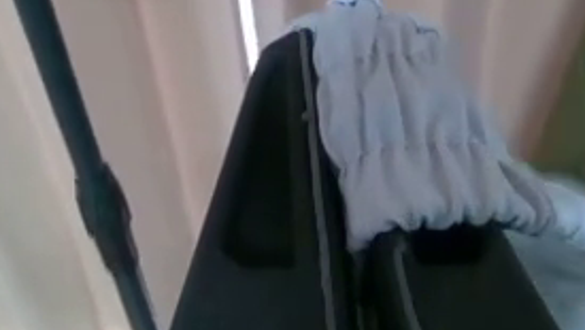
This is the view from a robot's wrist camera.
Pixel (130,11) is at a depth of 73.7 cm.
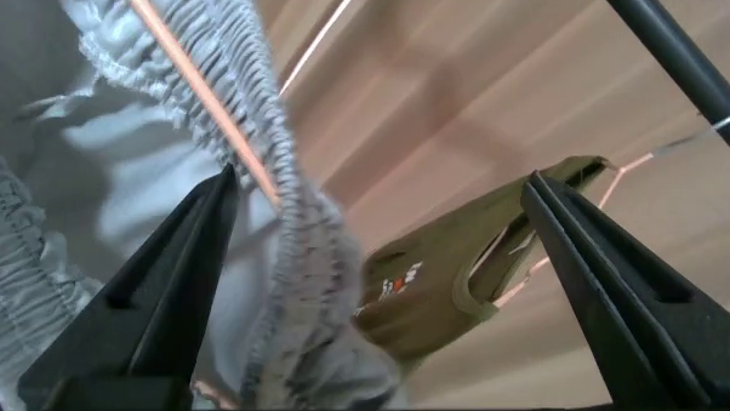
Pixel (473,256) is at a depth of 43.0 cm.
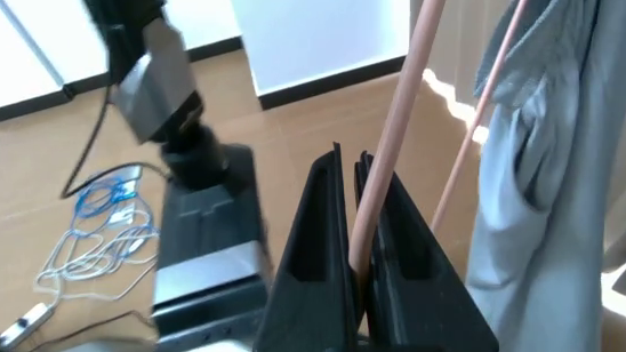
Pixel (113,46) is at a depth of 39.2 cm.
